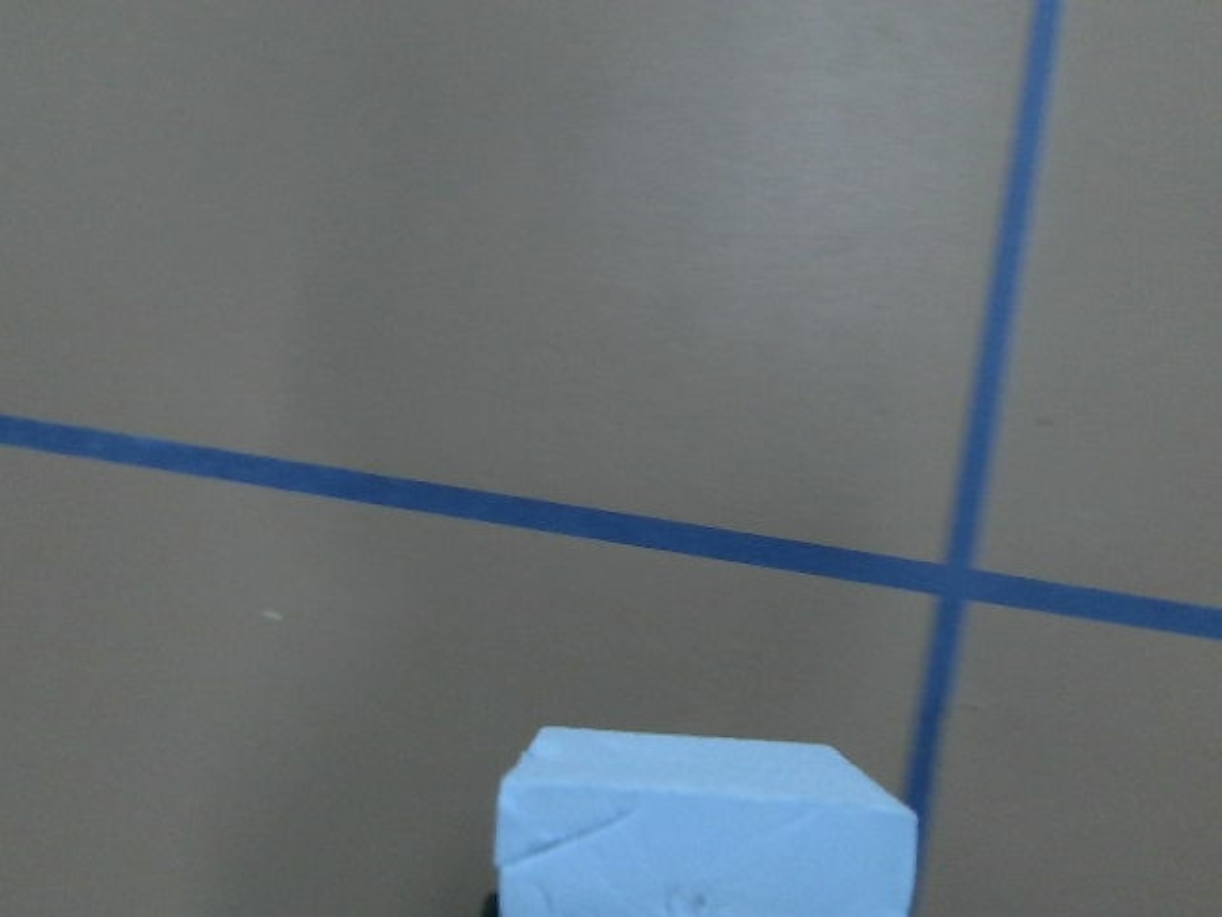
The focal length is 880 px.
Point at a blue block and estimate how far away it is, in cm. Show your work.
Position in the image: (617, 822)
Opposite edges: (499, 822), (915, 822)
Size in the image = 915 - 499 = 416 px
True size ≈ 6.0 cm
Depth = focal length * true size / size in the image = 880 * 6.0 / 416 = 12.7 cm
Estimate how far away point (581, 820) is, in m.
0.13
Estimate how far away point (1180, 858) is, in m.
0.27
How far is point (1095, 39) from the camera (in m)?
0.31
